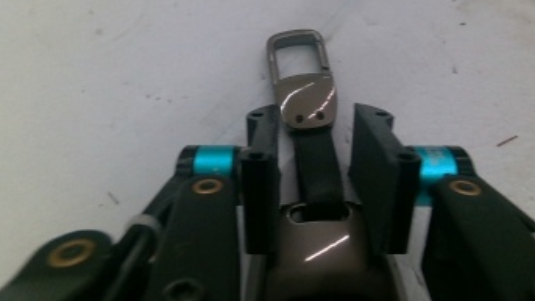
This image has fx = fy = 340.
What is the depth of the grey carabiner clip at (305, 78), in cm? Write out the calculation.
True size ≈ 1.8 cm
Opposite edges: (274, 85), (331, 74)
Size in pixels = √((331 − 274)² + (85 − 74)²) = 58 px
Depth = focal length × true size ÷ size in pixels = 340 × 1.8 ÷ 58 = 10.6 cm
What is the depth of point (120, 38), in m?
0.134
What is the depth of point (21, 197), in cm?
10.8
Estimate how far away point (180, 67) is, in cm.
12.8
